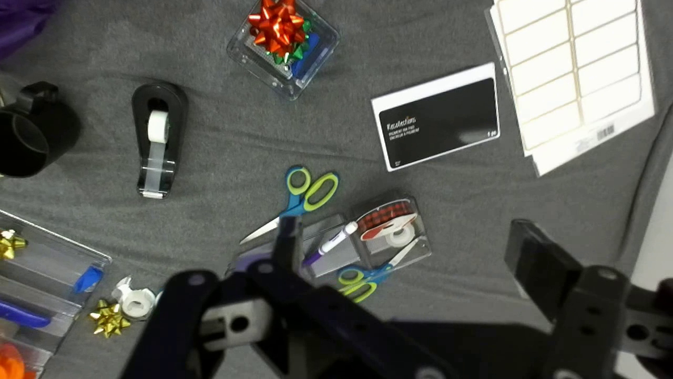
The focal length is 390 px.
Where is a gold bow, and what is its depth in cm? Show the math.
Pixel: (111, 321)
Edges: (104, 300), (113, 334)
Size in pixels = sqrt((113 - 104)^2 + (334 - 300)^2) = 35 px
True size ≈ 6.3 cm
Depth = focal length * true size / size in pixels = 390 * 6.3 / 35 = 70.2 cm
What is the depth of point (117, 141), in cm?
56.7
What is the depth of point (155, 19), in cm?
51.0
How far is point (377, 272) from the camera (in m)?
0.707
